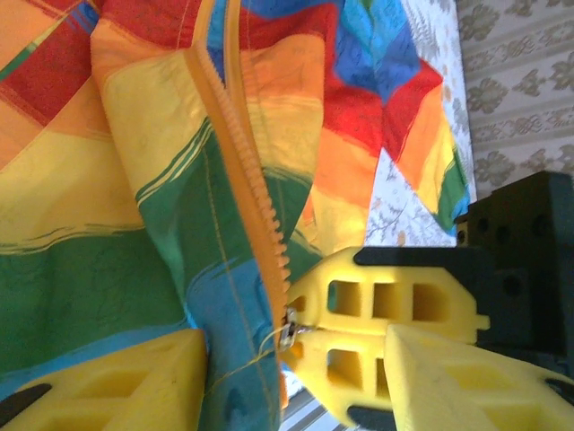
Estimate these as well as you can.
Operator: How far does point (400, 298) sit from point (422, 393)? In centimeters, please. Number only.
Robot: 3.6
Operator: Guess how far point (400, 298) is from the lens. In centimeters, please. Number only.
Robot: 9.9
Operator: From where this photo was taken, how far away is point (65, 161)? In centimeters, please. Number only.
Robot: 16.9
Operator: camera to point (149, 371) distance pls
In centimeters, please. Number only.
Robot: 7.0
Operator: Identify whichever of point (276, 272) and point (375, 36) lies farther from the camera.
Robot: point (375, 36)
